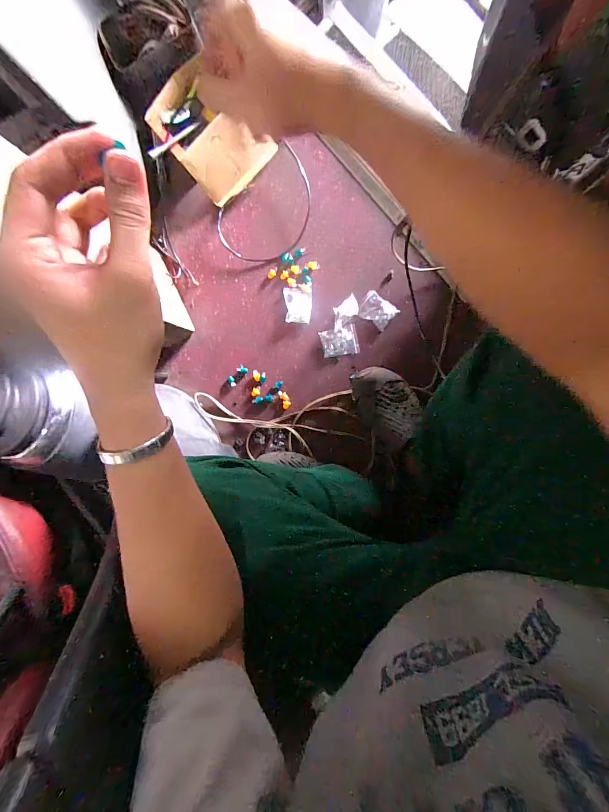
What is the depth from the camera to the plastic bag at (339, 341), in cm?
73.2
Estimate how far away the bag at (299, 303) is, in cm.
74.3
